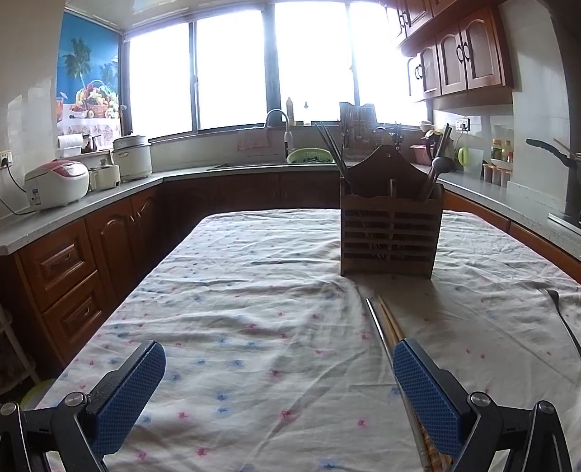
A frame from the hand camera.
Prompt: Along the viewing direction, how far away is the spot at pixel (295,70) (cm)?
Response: Relative to the camera, the spot at pixel (295,70) sits at a depth of 199.9 centimeters.

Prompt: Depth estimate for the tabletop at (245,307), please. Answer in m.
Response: From the viewpoint of this photo, the tabletop at (245,307) is 0.322 meters away.

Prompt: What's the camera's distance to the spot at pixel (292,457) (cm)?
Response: The estimated depth of the spot at pixel (292,457) from the camera is 14.2 centimeters.

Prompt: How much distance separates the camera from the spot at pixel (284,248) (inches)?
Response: The camera is separated from the spot at pixel (284,248) by 19.5 inches.

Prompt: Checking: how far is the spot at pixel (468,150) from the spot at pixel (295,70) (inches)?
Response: The spot at pixel (295,70) lies at a distance from the spot at pixel (468,150) of about 58.0 inches.

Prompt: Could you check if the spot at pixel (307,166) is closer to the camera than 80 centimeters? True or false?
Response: false

